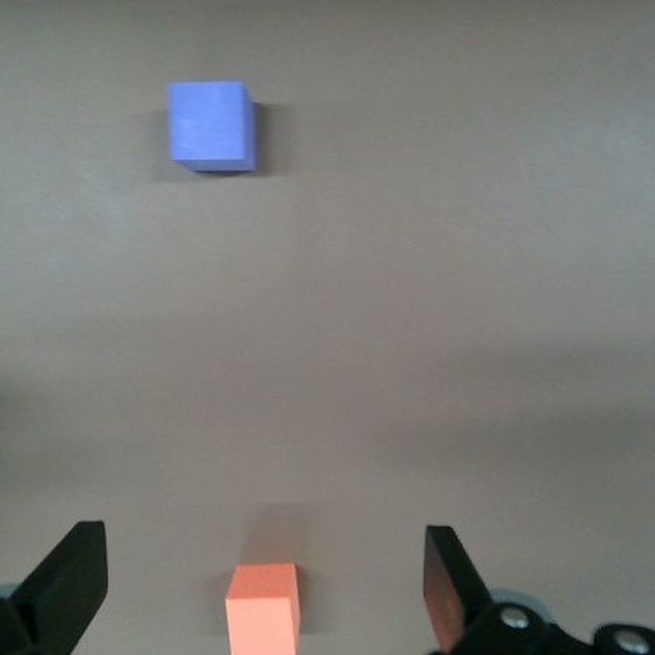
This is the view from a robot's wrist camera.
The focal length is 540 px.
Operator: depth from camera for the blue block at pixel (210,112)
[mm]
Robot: 424
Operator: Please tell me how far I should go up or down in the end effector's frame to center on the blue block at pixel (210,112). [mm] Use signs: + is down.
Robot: -205
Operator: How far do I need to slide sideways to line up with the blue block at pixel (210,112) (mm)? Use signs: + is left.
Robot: 61
